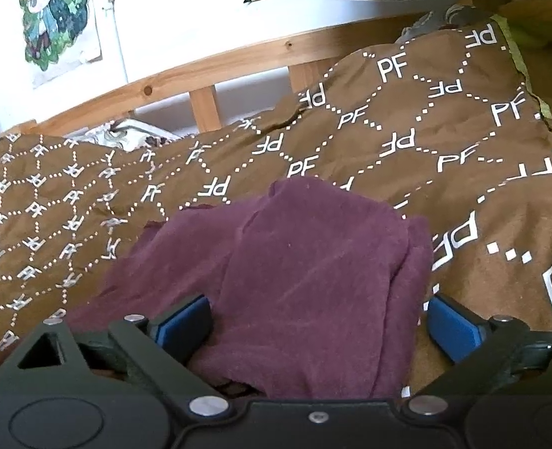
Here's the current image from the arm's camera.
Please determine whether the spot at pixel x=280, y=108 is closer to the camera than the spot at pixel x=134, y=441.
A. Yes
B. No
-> B
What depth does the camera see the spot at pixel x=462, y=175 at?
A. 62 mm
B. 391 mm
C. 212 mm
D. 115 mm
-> C
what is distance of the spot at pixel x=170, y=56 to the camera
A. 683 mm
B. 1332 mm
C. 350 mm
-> A
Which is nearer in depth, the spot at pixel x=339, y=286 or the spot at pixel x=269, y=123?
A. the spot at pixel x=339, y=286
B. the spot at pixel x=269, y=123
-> A
